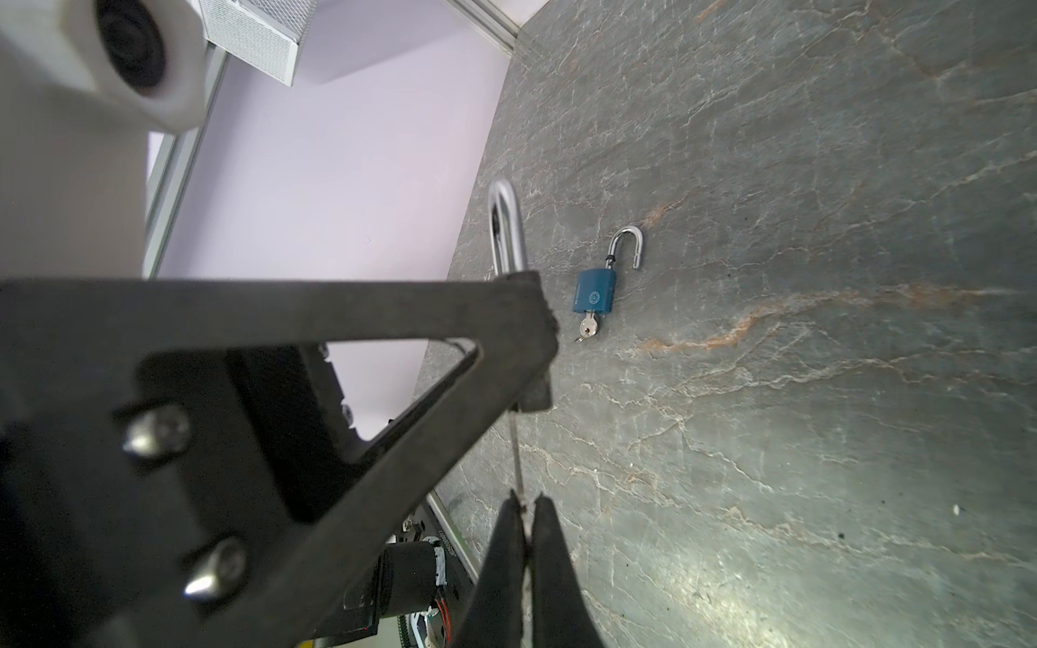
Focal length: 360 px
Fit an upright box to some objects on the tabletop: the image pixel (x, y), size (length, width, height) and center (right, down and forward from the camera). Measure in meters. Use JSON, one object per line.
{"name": "blue padlock", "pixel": [595, 288], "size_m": [0.097, 0.033, 0.015], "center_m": [0.072, -0.035, 0.311]}

